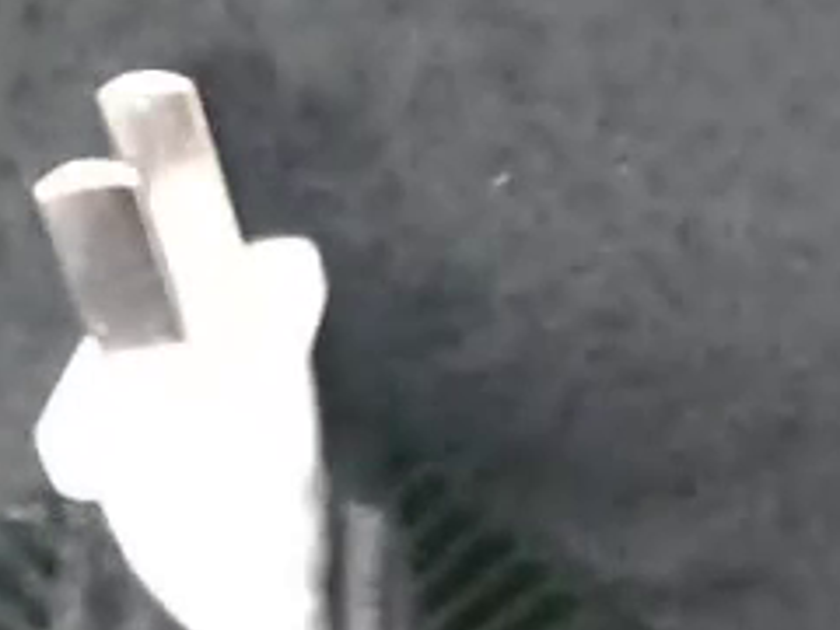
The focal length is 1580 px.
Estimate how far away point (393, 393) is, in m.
0.11
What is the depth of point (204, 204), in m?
0.10
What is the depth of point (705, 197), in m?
0.11
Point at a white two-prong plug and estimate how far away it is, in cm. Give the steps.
Pixel: (180, 414)
Opposite edges: (40, 451), (316, 434)
Apparent size = sqrt((316 - 40)^2 + (451 - 434)^2) = 277 px
True size ≈ 1.9 cm
Depth = focal length * true size / apparent size = 1580 * 1.9 / 277 = 10.8 cm
